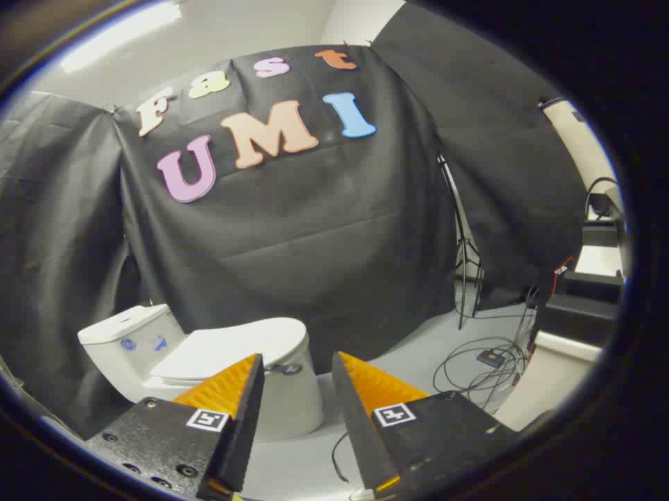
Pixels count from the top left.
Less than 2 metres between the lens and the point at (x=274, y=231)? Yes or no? Yes.
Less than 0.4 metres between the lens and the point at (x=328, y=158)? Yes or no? No.
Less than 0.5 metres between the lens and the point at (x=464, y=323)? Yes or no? No.
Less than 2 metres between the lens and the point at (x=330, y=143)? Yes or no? Yes.
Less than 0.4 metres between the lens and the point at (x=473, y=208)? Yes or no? No.
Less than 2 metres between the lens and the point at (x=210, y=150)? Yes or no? Yes.
